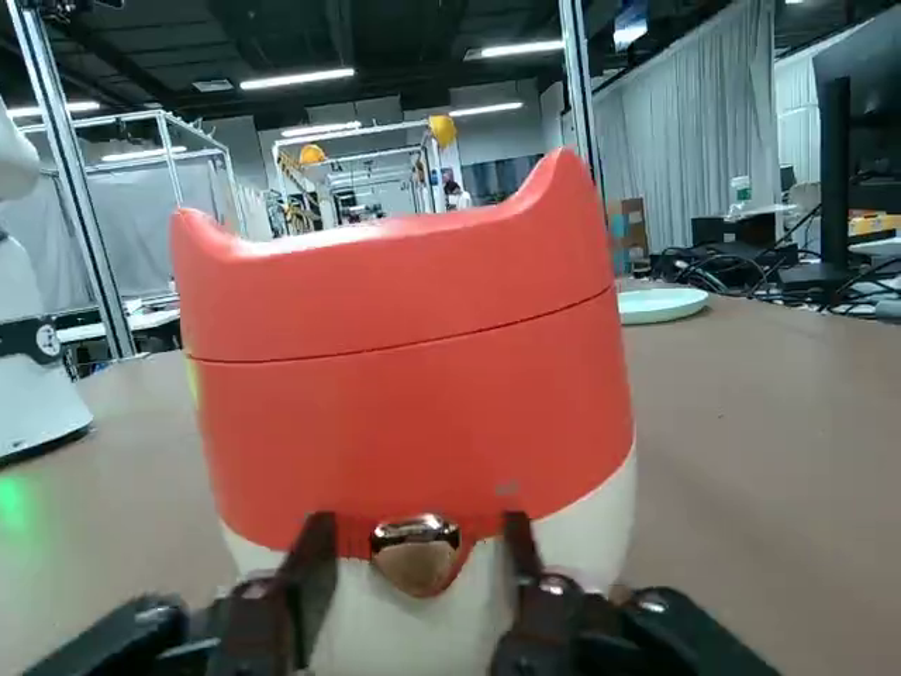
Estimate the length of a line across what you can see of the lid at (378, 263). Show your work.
Real span ≈ 13.7 cm
Edge pixels: (180, 295), (604, 228)
Apparent span = √((604 − 180)² + (295 − 228)²) = 429 px
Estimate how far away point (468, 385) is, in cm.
15.0
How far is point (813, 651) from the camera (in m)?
0.201
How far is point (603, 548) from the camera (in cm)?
18.4
